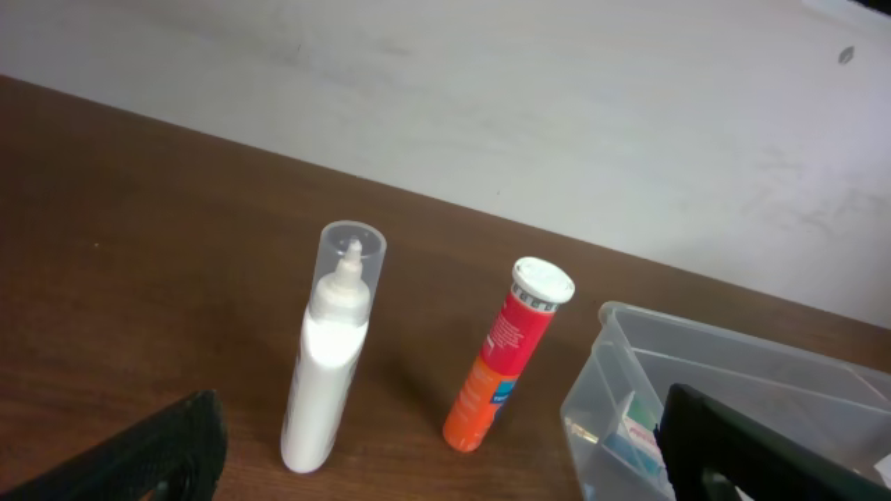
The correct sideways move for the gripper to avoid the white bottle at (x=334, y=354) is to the right.
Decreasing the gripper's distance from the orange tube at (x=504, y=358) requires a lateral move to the right.
